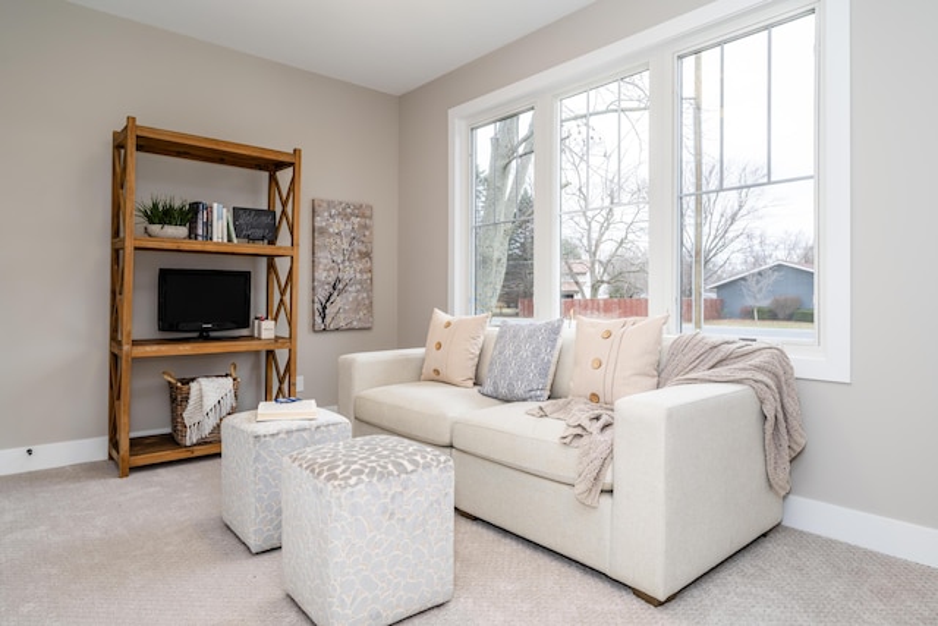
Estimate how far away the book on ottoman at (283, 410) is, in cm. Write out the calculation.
Endpoints: (256, 410), (317, 409)
Real size ≈ 26.1 cm
Apparent size = √((317 - 256)² + (410 - 409)²) = 61 px
Focal length ≈ 560 px
Depth = focal length × real size / apparent size = 560 × 26.1 / 61 = 239.6 cm
